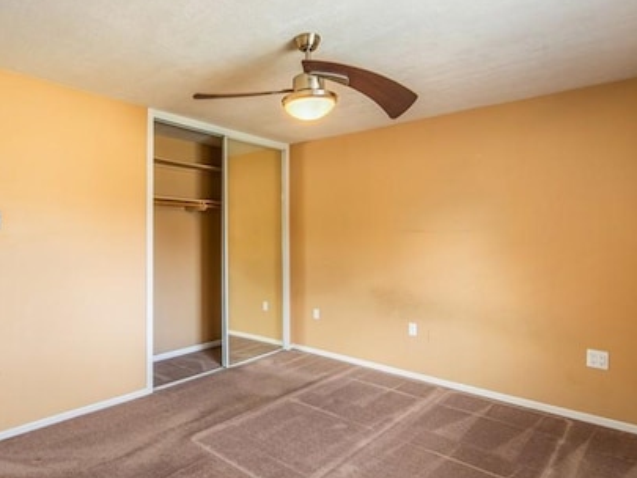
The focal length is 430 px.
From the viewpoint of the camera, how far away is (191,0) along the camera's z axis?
204 centimetres

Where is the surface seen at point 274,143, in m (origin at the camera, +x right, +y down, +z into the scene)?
(-0.55, -1.11, 5.09)

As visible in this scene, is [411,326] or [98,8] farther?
[411,326]

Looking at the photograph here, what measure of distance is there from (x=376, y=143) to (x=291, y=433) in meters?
2.97

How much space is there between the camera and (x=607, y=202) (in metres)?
3.56

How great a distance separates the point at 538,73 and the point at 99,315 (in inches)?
144

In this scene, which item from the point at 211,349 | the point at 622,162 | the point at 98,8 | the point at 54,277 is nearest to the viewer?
the point at 98,8

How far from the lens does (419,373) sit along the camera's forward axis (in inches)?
171

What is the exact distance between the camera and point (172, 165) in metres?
4.60

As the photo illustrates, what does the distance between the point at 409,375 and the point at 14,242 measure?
3676 millimetres

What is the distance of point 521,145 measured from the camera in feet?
12.7

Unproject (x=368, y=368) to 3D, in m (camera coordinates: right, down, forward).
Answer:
(0.49, 1.38, 4.59)

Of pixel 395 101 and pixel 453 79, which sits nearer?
pixel 395 101

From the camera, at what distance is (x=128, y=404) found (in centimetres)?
329

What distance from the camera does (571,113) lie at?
3687mm

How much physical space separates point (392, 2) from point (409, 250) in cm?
258

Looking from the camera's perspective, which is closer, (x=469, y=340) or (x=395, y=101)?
(x=395, y=101)

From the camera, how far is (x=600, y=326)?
11.6ft

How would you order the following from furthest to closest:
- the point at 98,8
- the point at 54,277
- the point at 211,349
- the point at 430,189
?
the point at 211,349 → the point at 430,189 → the point at 54,277 → the point at 98,8

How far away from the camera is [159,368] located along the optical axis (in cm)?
423

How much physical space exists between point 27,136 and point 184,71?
1213 mm

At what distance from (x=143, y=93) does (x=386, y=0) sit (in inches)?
77.6

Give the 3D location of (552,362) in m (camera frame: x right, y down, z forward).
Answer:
(1.81, 0.99, 3.71)
